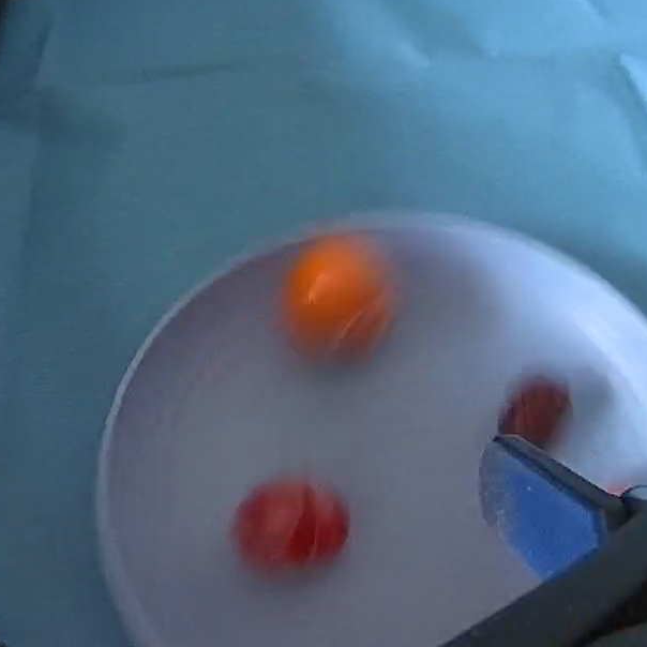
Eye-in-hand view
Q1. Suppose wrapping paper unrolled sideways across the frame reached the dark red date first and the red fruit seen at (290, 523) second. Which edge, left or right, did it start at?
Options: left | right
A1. right

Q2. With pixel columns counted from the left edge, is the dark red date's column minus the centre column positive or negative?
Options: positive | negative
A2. positive

